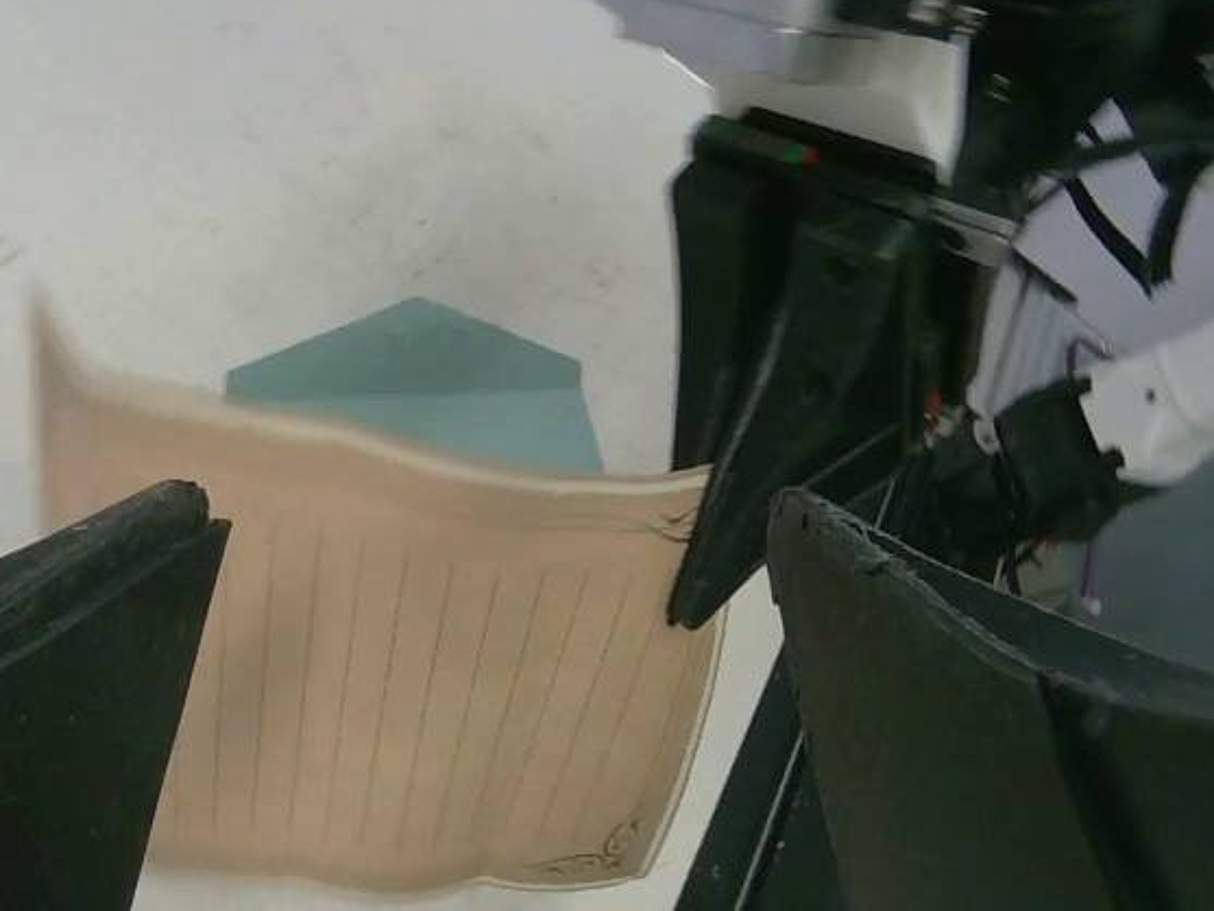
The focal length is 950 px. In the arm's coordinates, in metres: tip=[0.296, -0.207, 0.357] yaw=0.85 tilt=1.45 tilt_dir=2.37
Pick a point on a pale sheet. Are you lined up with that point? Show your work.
Pale sheet: pixel (443, 713)
Where the gripper would land if lowered vertically: (342, 682)
Error right in the picture ~ 0.030 m
Error up in the picture ~ -0.003 m
Picture right, in the arm's axes = (cos(yaw), sin(yaw)) = (cos(0.85), sin(0.85)) = (0.660, 0.751)
Picture up, in the arm's axes = (-sin(yaw), cos(yaw)) = (-0.751, 0.660)
Move = error right * picture right + error up * picture up = 0.030 * (0.660, 0.751) + (-0.003) * (-0.751, 0.660) = (0.022, 0.021) m
New position = tip + move = (0.296, -0.207) + (0.022, 0.021) = (0.318, -0.186) m
Distance to move = sqrt(0.022**2 + 0.021**2) = 0.030 m
Lined up (within 0.02 m)? 0.030 >= 0.02, so no
